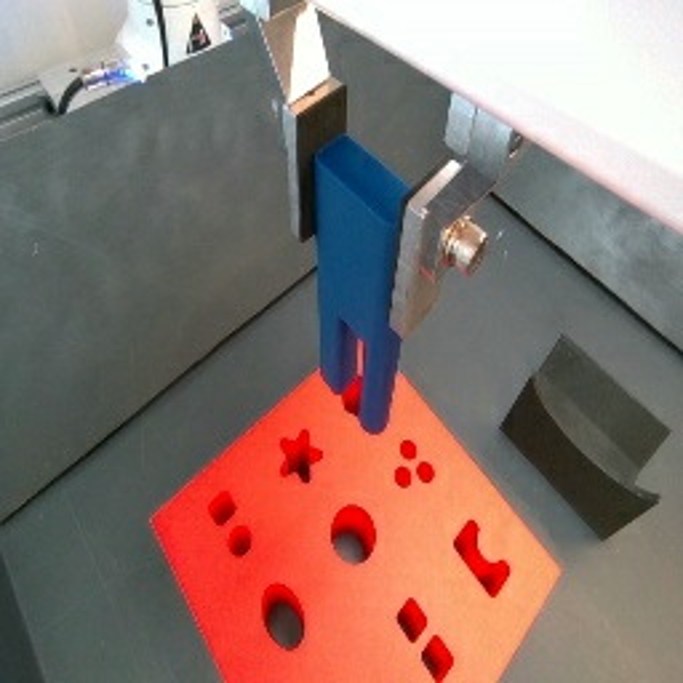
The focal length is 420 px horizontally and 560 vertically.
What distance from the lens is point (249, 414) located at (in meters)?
0.422

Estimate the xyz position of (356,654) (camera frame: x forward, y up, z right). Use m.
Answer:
(0.290, -0.163, 0.016)

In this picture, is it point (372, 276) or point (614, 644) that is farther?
point (614, 644)

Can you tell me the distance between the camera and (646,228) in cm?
47.2

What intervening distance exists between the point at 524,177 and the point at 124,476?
1.827 feet

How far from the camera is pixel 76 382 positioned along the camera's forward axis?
378 mm

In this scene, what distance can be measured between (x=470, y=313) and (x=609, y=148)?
1.503 feet

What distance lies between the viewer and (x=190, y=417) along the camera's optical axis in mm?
417

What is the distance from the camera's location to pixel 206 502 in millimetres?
331

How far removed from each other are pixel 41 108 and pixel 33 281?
1.450 feet

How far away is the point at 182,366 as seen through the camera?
43.0cm

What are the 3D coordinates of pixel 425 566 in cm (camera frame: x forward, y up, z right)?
(32.0, -12.8, 7.1)

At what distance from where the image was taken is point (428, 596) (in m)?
0.310

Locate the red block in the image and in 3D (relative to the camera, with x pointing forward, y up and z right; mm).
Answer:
[270, 537], at (322, -112, -48)

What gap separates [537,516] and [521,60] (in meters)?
0.397

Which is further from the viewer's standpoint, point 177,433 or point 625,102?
point 177,433

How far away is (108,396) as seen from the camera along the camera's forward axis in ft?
1.290

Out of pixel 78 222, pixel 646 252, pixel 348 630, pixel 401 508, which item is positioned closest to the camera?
pixel 348 630
